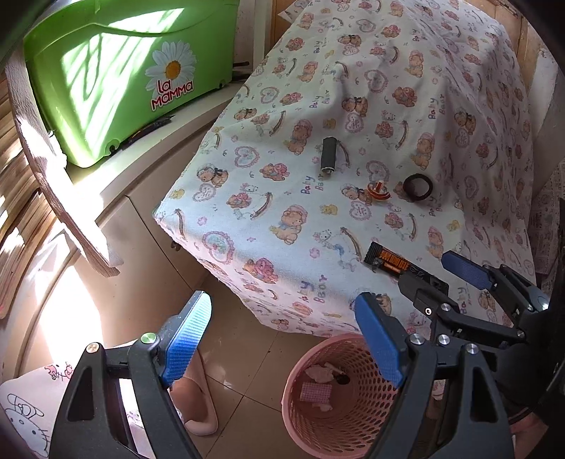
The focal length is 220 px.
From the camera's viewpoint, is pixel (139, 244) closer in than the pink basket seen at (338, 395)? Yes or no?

Yes.

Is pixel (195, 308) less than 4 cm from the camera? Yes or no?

No.

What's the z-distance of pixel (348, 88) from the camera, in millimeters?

232 mm.

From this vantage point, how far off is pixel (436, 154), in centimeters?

20.8 cm.

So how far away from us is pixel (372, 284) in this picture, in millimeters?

171 mm.

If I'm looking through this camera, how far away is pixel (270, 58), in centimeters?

28.4 cm.

